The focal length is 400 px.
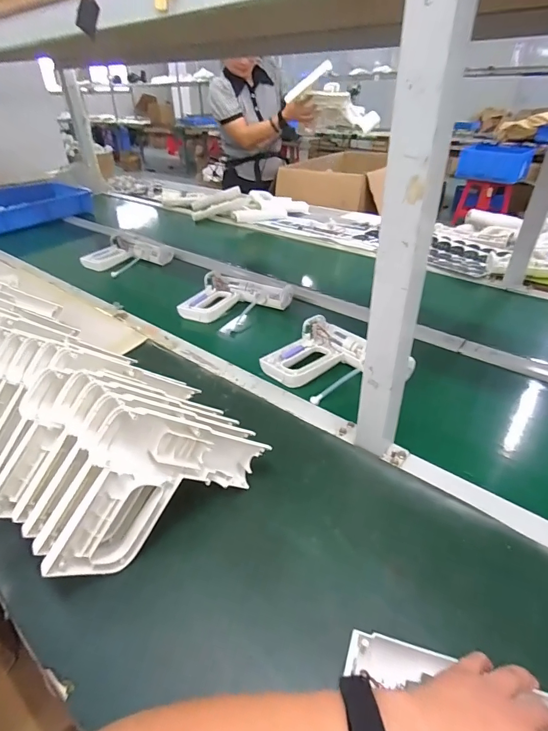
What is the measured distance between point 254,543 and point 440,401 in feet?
1.778

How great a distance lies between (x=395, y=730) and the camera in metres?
0.243

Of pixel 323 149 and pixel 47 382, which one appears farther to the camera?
pixel 323 149

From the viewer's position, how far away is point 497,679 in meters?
0.298

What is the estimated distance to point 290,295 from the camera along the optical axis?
3.008 feet

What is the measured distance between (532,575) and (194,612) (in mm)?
354

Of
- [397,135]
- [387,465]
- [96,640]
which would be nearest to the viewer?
[397,135]

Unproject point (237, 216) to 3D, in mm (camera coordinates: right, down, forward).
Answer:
(-142, -572, 1520)

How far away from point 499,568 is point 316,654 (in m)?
0.208

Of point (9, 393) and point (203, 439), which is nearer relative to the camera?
point (203, 439)

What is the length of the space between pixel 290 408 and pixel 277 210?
3.749 ft

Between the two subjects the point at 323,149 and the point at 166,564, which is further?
the point at 323,149

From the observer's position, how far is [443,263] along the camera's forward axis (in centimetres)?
110.0

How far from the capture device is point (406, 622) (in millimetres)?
382

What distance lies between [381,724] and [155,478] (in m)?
0.284

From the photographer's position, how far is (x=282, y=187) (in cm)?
184.4

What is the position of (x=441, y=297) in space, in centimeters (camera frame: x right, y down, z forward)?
(46.9, -19.1, 110.8)

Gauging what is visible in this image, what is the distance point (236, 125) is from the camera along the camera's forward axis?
1832 millimetres

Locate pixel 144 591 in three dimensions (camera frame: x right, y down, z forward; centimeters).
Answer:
(-13.9, 24.3, 42.6)

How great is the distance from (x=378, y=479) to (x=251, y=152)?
190.4 cm

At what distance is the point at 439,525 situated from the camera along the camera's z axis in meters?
0.453

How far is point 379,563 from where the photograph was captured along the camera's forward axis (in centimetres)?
42.8

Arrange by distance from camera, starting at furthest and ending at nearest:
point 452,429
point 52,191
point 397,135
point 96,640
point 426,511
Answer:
point 52,191, point 452,429, point 426,511, point 96,640, point 397,135
